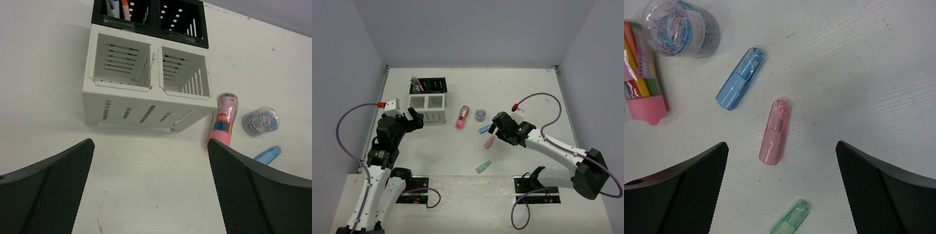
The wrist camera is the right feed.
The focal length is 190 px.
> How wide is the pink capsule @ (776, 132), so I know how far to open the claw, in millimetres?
26mm
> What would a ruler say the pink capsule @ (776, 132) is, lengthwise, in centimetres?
8.5cm
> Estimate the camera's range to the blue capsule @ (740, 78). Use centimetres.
22.4cm
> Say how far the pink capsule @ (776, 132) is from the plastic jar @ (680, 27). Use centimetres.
15.0cm
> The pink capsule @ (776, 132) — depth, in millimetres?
231mm
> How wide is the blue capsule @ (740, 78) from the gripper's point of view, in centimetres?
2.5cm
